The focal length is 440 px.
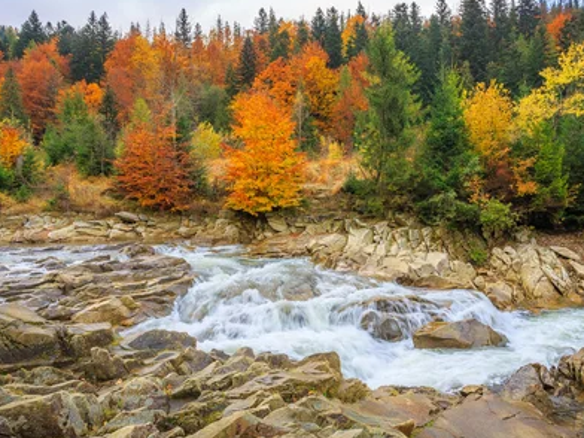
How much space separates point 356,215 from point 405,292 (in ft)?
39.5

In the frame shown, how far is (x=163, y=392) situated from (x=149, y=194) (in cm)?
2651

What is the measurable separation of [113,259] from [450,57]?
4449 cm

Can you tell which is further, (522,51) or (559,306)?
(522,51)

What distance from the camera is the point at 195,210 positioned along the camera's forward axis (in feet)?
106

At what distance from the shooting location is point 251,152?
28473mm

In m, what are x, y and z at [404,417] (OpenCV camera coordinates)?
(2.05, 3.60, 7.62)

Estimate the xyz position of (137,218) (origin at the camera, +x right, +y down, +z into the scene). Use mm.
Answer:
(-10575, -33, 32359)

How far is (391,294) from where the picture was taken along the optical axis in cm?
1559

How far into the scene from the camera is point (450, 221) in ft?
76.7

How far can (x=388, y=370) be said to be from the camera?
11.4 metres

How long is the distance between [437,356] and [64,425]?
9300mm

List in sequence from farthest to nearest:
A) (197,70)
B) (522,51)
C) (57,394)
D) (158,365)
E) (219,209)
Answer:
(197,70), (522,51), (219,209), (158,365), (57,394)

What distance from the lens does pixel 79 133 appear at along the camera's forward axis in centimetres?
3784

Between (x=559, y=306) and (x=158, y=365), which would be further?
(x=559, y=306)

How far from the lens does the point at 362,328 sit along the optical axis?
13707 millimetres

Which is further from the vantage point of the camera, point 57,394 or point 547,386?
point 547,386

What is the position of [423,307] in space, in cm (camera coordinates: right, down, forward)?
(462, 309, 1469)

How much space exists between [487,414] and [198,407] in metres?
5.35

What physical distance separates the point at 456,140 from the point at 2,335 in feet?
71.1

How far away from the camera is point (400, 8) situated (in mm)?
76781

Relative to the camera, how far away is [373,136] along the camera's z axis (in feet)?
85.9

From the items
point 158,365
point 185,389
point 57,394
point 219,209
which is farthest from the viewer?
point 219,209
